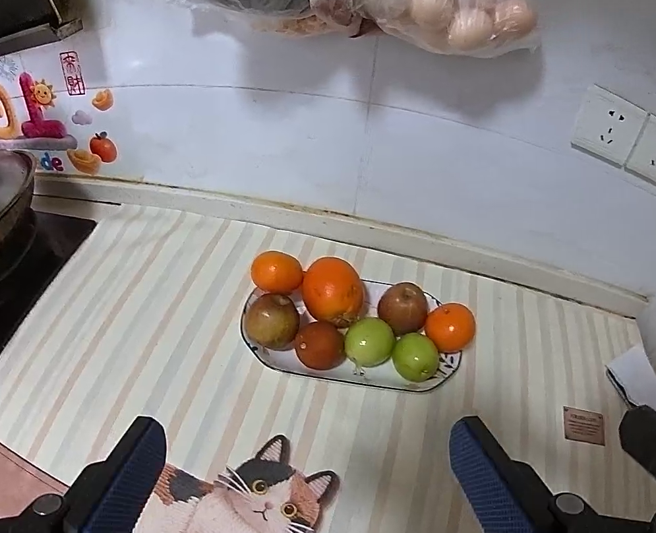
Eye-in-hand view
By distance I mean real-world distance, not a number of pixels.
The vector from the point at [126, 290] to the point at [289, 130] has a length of 32.7 cm.
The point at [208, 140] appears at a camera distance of 57.2 cm.
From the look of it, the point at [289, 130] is 53.8 cm from the camera.
